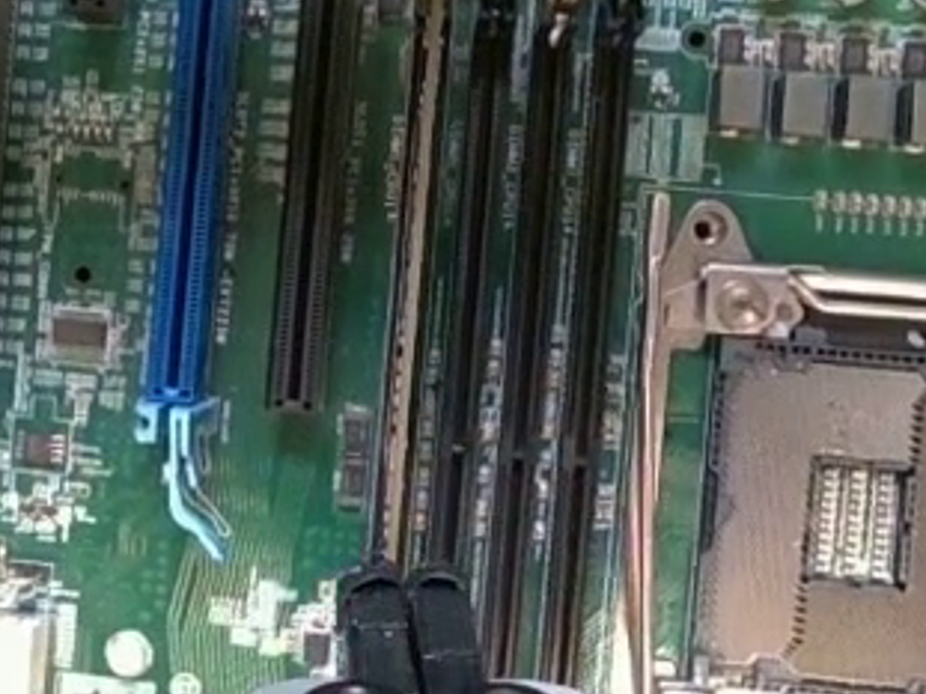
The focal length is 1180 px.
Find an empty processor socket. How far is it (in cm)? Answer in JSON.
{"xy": [864, 489], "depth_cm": 19.5}
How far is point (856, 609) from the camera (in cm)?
19.4
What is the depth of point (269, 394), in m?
0.198
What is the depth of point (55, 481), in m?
0.208
